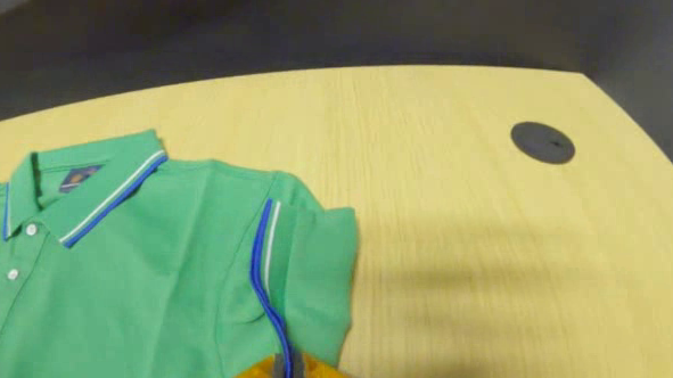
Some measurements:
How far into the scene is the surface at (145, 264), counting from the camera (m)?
approximately 0.178 m
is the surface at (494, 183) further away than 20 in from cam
nope
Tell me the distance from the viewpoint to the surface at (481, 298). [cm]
approximately 16.6 cm
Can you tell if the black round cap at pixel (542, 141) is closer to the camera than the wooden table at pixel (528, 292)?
nope
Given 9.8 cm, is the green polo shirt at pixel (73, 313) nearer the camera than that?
nope
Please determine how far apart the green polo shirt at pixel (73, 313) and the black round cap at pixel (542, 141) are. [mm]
approximately 344 mm
